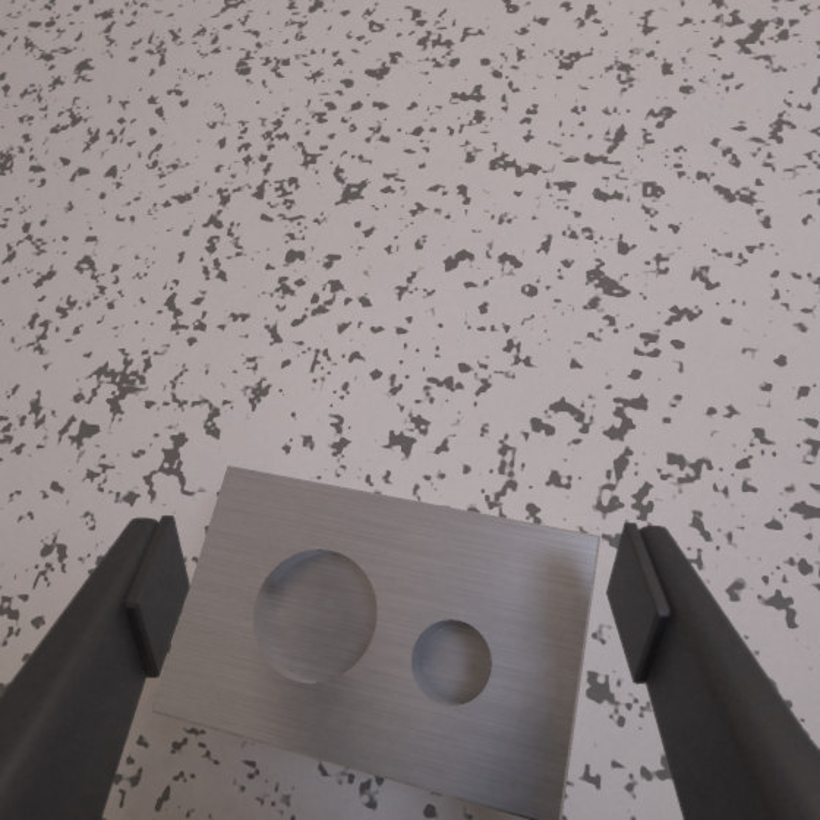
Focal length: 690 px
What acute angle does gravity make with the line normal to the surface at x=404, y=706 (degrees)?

0 degrees.

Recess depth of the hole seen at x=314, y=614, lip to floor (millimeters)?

7 millimetres.

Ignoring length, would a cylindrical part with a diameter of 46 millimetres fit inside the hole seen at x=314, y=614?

No.

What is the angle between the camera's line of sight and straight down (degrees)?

22 degrees.

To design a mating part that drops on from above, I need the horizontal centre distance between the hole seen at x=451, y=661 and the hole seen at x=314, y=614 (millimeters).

28 millimetres.

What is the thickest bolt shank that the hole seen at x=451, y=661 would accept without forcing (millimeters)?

15 millimetres.

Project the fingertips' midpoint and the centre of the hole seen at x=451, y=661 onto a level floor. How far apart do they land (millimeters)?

16 millimetres.

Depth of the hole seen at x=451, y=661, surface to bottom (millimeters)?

14 millimetres.

